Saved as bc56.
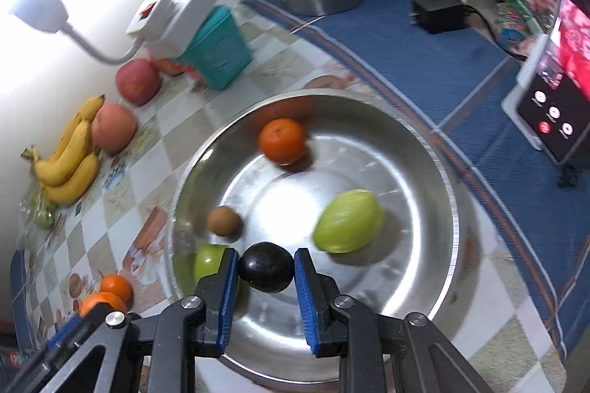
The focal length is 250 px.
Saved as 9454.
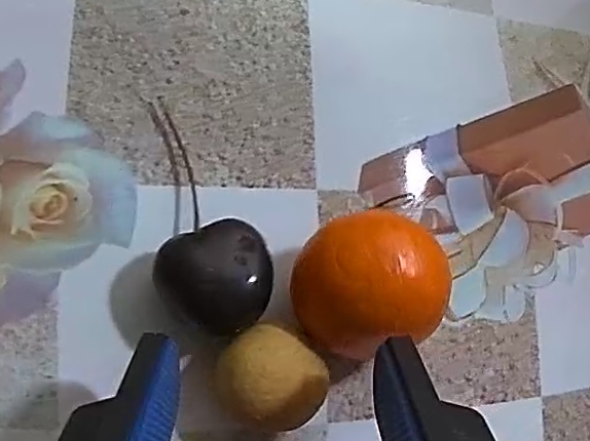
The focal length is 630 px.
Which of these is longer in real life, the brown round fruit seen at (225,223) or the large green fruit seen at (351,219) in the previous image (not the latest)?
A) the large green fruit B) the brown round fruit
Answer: A
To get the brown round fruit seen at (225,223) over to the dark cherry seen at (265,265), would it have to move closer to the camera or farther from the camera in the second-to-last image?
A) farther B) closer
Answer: B
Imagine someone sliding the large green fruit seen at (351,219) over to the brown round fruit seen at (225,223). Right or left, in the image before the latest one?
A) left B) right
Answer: A
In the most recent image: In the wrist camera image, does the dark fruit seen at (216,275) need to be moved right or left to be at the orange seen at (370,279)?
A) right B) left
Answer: A
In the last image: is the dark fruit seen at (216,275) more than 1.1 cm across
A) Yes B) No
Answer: A
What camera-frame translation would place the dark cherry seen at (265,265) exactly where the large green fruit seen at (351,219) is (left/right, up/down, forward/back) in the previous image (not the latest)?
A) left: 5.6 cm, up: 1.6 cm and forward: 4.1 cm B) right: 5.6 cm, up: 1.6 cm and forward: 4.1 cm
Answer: B
